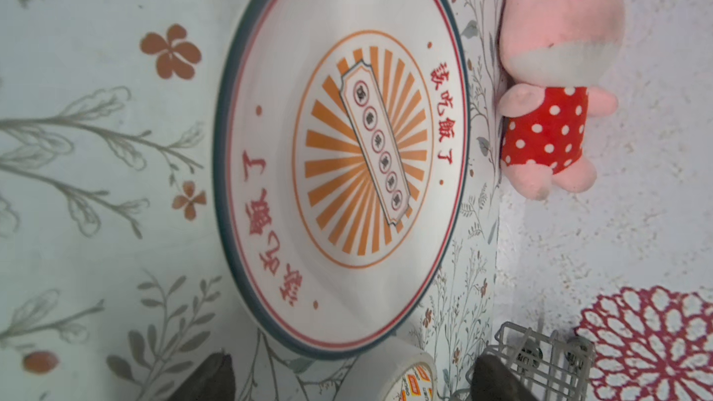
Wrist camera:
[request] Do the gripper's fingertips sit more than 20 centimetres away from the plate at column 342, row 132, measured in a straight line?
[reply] No
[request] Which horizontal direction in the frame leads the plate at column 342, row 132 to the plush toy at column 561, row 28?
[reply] Right
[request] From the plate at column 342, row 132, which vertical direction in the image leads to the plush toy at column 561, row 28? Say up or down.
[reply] Up
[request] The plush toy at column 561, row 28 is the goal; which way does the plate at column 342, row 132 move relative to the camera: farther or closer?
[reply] Farther
